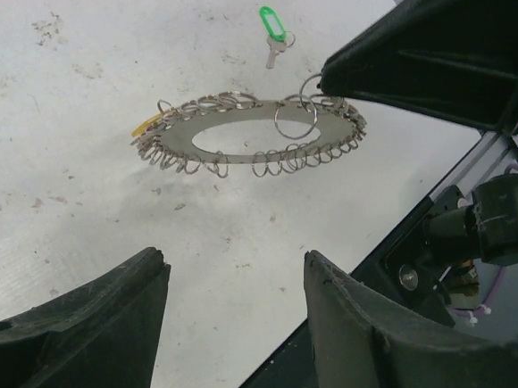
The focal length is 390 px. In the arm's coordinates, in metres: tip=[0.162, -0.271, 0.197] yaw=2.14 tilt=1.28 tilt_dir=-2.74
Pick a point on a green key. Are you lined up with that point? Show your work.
Green key: pixel (273, 23)
Going straight down, the gripper lands at: (129, 304)
Error right in the picture ≈ 0.132 m
Error up in the picture ≈ 0.340 m
Picture right, in the arm's axes = (cos(yaw), sin(yaw)) = (cos(2.14), sin(2.14)) = (-0.539, 0.842)
Picture up, in the arm's axes = (-sin(yaw), cos(yaw)) = (-0.842, -0.539)
Move = error right × picture right + error up × picture up = 0.132 × (-0.539, 0.842) + 0.340 × (-0.842, -0.539) = (-0.357, -0.072) m
Goal = tip + move = (0.162, -0.271) + (-0.357, -0.072) = (-0.195, -0.343) m
Distance to move = √((-0.357)² + (-0.072)²) = 0.364 m
Lined up (within 0.02 m)? 0.364 ≥ 0.02, so no
